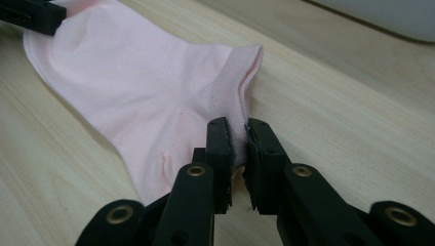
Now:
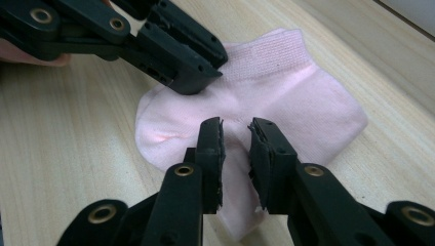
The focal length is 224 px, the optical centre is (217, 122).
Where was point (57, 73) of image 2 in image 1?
out of view
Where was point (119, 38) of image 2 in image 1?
out of view
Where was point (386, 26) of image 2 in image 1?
out of view
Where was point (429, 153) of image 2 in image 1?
[207, 28]
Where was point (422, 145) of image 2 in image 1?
[203, 25]
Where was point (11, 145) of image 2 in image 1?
out of view
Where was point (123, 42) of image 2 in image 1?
out of view
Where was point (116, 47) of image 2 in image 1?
out of view
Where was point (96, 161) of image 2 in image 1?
out of view
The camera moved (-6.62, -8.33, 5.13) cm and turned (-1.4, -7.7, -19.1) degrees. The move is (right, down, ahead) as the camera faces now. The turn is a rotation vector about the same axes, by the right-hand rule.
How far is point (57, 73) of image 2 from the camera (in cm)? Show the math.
Match in image 1: out of view, so can't triangulate
Depth by eye ≈ 15.4 cm
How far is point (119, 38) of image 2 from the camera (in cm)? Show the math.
Match in image 1: out of view, so can't triangulate
Depth by eye ≈ 8.2 cm
